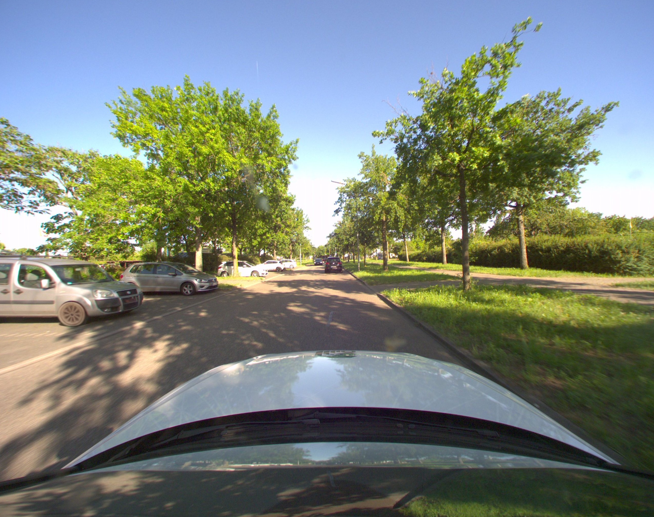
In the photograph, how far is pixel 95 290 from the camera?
6.69 m

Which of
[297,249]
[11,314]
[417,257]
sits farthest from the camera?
[297,249]

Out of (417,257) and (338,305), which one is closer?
(338,305)

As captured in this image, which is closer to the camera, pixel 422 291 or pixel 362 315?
pixel 362 315

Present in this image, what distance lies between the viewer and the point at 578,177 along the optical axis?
11.8m

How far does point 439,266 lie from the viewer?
72.2 feet

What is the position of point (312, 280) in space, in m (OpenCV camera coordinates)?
(-0.98, 1.45, 16.25)

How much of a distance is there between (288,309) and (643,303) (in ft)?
27.2

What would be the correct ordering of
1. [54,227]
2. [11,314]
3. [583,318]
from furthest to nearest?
[54,227] → [11,314] → [583,318]

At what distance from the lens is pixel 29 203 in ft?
40.0

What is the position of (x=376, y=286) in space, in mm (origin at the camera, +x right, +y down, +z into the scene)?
(2487, 1380, 12419)

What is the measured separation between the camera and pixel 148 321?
6.98 meters

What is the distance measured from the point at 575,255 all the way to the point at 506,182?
1138cm

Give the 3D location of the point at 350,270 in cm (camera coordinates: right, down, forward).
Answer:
(247, 120, 2549)

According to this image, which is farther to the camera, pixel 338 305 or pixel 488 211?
pixel 488 211

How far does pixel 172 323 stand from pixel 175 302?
382cm

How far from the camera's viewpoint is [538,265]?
17.0 metres

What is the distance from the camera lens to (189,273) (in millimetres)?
11852

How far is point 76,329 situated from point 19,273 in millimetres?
2292

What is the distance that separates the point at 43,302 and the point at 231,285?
25.9 ft

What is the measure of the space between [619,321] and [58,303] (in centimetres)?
1250

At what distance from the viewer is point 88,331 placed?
5.97 metres

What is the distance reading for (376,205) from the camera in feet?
67.7
